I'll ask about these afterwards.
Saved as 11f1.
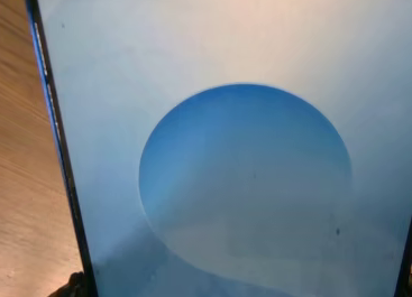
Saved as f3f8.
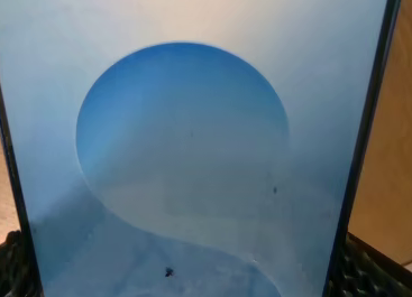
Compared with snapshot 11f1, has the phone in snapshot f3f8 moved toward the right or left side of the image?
Left.
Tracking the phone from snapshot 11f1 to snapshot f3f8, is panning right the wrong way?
Yes.
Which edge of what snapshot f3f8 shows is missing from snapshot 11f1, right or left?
Right.
